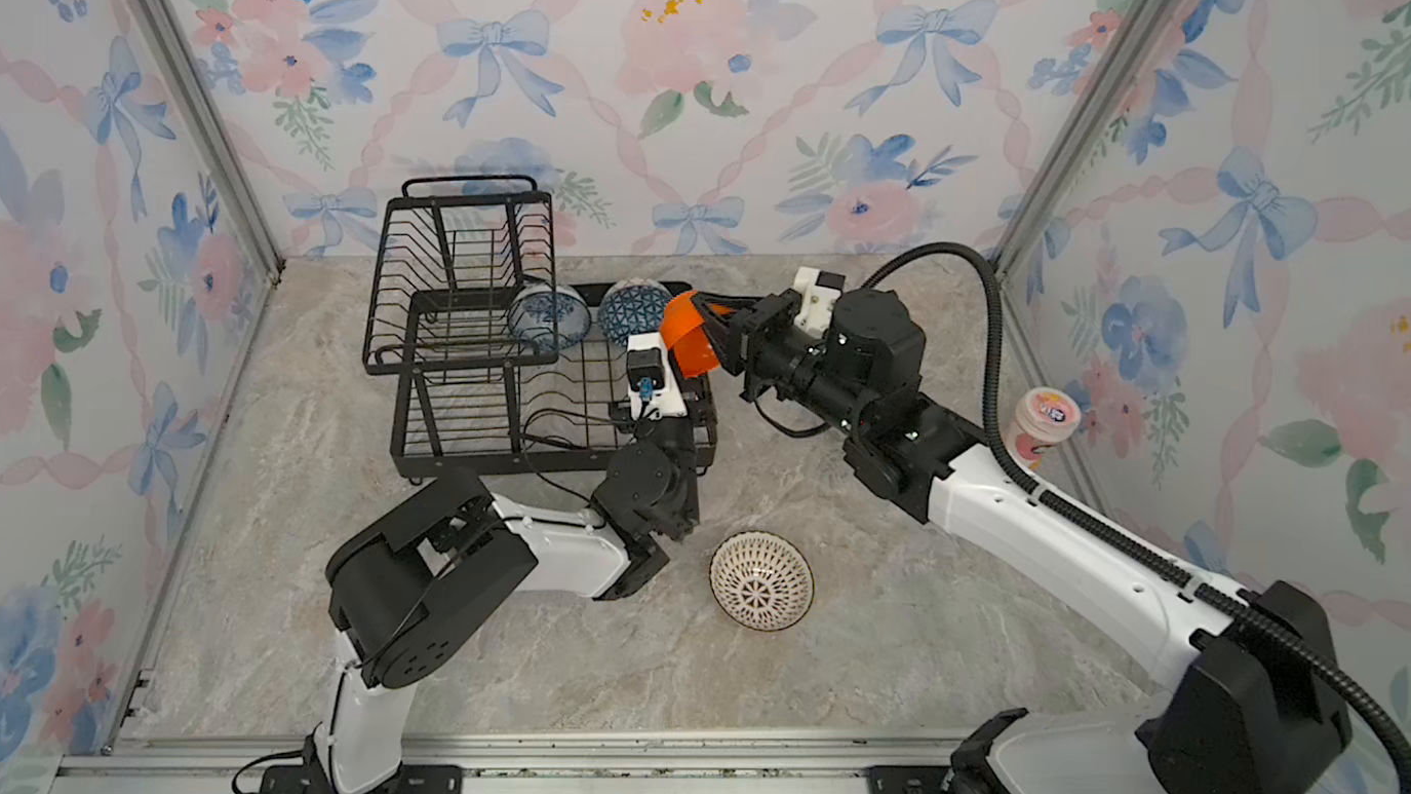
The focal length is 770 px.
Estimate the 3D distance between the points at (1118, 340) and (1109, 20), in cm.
40.1
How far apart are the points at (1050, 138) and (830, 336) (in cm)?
71.2
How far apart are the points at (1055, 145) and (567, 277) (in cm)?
72.5
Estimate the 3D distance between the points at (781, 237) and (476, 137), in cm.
50.6
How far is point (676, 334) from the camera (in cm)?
74.4
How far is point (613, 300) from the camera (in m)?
1.098
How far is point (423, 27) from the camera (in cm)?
96.1
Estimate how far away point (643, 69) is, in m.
1.009
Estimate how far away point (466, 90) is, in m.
1.030
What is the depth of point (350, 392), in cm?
107.0
